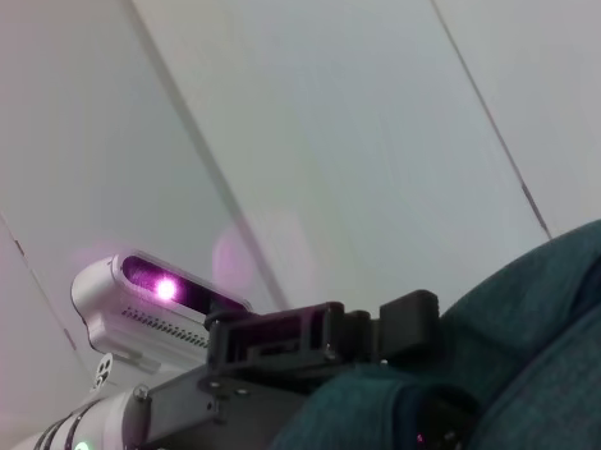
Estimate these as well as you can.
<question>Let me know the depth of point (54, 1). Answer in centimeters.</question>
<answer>137.2 centimeters</answer>
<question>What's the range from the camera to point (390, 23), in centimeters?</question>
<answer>71.1 centimeters</answer>
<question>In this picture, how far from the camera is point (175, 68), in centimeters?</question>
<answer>131.2 centimeters</answer>
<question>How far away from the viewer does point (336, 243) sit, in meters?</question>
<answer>1.037 meters</answer>
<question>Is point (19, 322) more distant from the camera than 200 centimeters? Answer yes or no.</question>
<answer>no</answer>
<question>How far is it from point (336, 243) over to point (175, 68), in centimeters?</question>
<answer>47.4 centimeters</answer>
